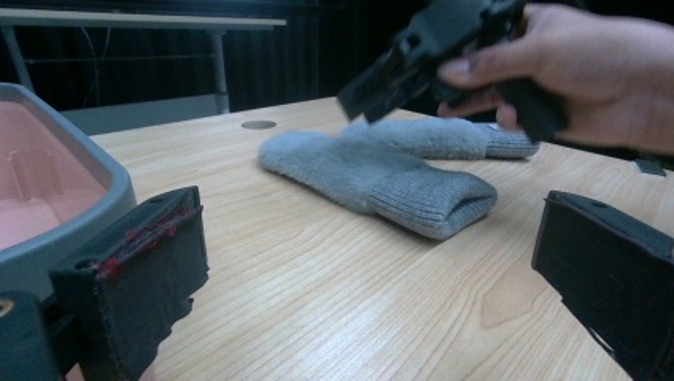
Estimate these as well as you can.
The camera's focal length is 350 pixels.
1. Checking: how far is the spot at (422, 145) from my camera right now?
about 38.0 cm
2. Give me the depth of the spot at (46, 227).
about 23.7 cm
3. depth of the spot at (418, 343)
about 16.2 cm
4. Depth reading at the spot at (514, 345)?
about 16.3 cm
5. distance from camera to the spot at (474, 157)?
about 38.8 cm
6. how far away is the spot at (617, 129) from the camera in this shot
about 20.0 cm
7. What's the spatial distance between the spot at (611, 134) and the spot at (514, 345)?
about 13.9 cm
8. What distance separates the spot at (617, 129) from the spot at (418, 343)?
about 17.0 cm
